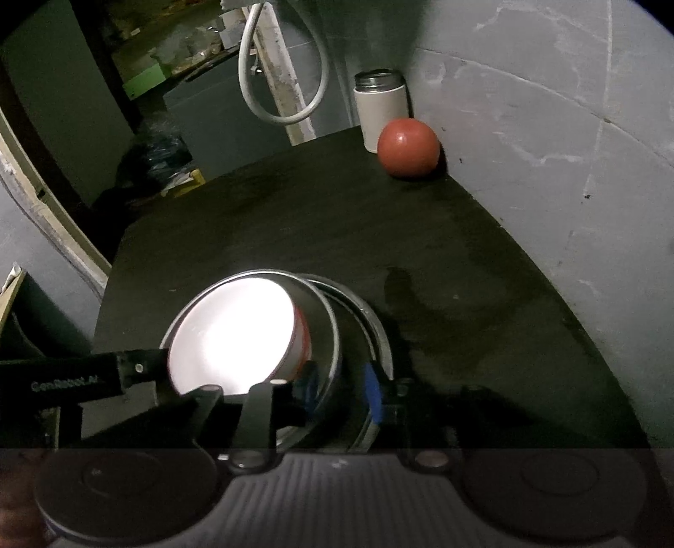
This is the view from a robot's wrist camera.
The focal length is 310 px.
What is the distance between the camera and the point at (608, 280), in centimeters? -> 15.9 cm or so.
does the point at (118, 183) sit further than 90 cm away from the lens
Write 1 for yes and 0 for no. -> 1
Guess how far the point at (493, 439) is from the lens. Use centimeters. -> 6.0 cm or so.
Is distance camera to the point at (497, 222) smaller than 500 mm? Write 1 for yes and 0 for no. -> 1
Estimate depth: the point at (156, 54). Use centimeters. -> Somewhere near 113.5 cm.
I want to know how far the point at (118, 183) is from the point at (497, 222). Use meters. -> Straight line: 1.838 m.
